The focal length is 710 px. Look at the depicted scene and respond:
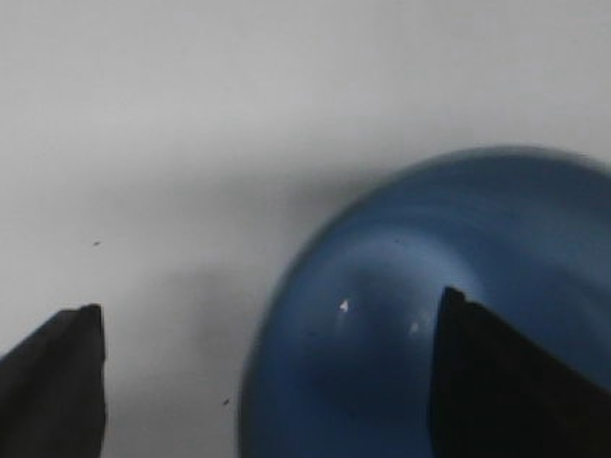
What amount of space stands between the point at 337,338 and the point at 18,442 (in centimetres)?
10.4

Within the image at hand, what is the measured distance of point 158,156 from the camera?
0.177 m

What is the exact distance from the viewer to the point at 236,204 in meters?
0.180

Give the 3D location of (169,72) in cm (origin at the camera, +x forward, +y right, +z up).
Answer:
(17.8, -3.5, 4.0)

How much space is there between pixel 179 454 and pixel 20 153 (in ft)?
0.277

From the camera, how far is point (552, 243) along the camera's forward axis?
181 mm

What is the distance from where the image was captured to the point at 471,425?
11.3 centimetres

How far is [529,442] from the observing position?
9.6cm

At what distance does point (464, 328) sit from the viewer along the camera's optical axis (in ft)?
0.379

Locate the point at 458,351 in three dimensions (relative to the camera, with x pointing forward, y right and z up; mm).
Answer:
(118, 25, -20)

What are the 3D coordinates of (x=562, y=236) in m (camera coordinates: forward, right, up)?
(0.182, 0.064, -0.002)

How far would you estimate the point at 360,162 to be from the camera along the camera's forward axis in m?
0.184

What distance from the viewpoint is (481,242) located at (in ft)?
0.601

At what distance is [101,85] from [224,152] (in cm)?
3.5

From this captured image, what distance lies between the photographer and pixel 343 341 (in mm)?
184

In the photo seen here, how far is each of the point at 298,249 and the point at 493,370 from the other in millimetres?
84

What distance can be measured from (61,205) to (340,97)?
76 mm

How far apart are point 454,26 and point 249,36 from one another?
0.054 meters
